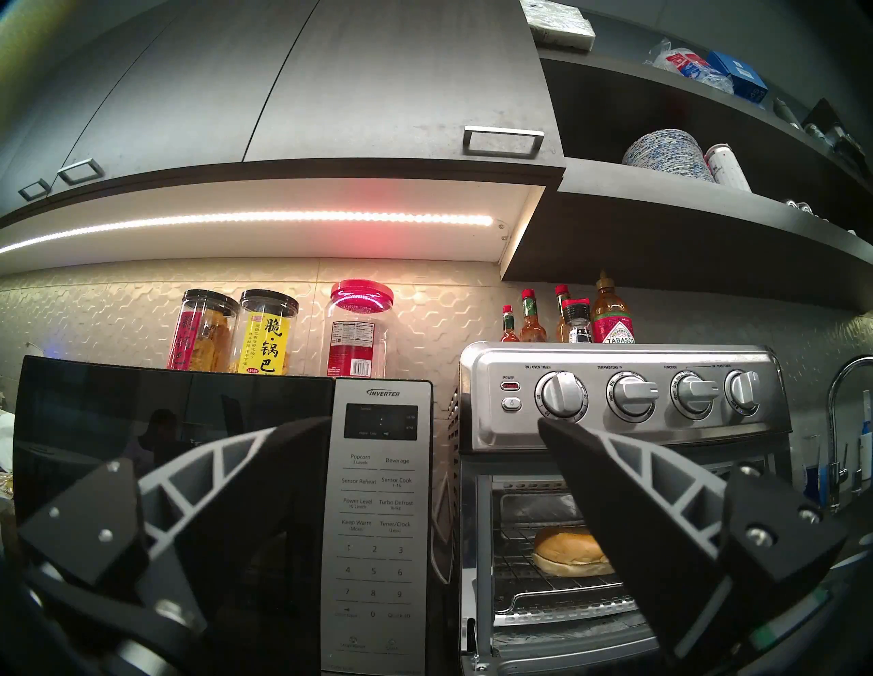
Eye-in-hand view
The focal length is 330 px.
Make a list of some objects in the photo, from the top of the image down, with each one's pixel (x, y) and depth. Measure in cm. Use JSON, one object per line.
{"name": "white package", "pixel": [550, 23], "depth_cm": 59.0}
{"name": "plastic bag", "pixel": [684, 61], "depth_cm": 70.7}
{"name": "blue white woven basket", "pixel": [676, 151], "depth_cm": 59.0}
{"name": "white can", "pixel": [725, 169], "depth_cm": 59.1}
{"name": "hot sauce bottle", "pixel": [562, 294], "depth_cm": 58.3}
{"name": "clear jar red lid", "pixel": [361, 296], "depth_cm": 59.0}
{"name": "plastic jar black lid", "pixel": [270, 298], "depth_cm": 51.7}
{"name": "plastic jar black lid", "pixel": [227, 305], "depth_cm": 52.9}
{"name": "hot sauce bottle", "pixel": [611, 322], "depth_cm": 54.0}
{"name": "hot sauce bottle", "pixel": [531, 331], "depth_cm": 57.9}
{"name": "hot sauce bottle", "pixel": [508, 335], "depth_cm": 57.7}
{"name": "silver toaster oven", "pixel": [719, 406], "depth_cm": 29.8}
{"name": "black microwave", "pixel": [291, 519], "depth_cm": 24.9}
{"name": "bread bun", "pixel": [566, 552], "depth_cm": 29.5}

